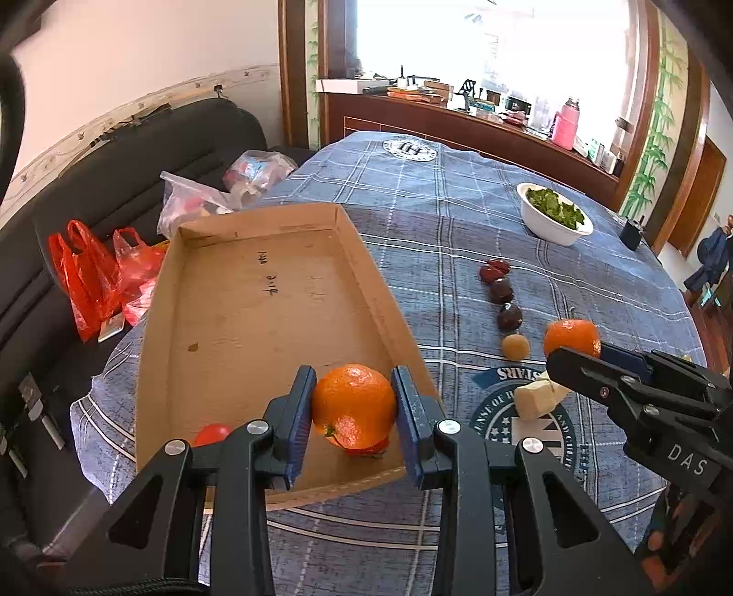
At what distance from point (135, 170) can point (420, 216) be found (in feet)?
3.235

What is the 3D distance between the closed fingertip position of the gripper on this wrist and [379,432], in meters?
0.038

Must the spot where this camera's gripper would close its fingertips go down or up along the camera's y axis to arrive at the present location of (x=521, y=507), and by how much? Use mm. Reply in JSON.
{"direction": "down", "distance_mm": 20}

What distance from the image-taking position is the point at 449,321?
0.265 m

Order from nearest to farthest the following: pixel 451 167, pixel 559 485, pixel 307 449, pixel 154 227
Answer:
pixel 559 485, pixel 307 449, pixel 451 167, pixel 154 227

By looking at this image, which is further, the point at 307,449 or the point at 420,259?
the point at 420,259

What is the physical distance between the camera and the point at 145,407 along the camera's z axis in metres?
0.152

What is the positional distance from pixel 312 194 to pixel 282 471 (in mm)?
406

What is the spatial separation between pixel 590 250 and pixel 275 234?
21.05 inches

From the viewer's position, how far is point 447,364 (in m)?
0.231

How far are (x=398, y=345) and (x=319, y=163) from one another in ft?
1.363

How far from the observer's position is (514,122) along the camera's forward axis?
2.296 ft

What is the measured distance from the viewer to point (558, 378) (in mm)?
109

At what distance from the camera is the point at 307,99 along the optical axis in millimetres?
1175

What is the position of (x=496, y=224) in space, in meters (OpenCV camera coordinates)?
(0.228, -0.120, 0.395)

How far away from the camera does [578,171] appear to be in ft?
1.981

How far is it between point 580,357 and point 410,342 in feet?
0.418

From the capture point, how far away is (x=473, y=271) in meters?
0.317

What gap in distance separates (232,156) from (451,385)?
1173mm

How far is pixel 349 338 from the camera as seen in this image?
0.243 meters

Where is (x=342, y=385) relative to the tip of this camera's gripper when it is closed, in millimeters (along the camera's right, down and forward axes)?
(-3, -4, -30)

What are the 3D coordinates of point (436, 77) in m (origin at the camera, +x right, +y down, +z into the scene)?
(0.344, -0.910, 0.848)

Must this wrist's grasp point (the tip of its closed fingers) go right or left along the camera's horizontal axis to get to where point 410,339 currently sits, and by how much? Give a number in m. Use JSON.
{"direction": "right", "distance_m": 0.044}

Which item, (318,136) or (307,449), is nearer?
(307,449)

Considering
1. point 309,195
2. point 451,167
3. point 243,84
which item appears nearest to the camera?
point 309,195

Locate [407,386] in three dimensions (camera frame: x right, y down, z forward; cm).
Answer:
(2.1, 3.3, 10.2)

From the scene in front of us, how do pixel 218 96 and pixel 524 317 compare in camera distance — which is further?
pixel 218 96
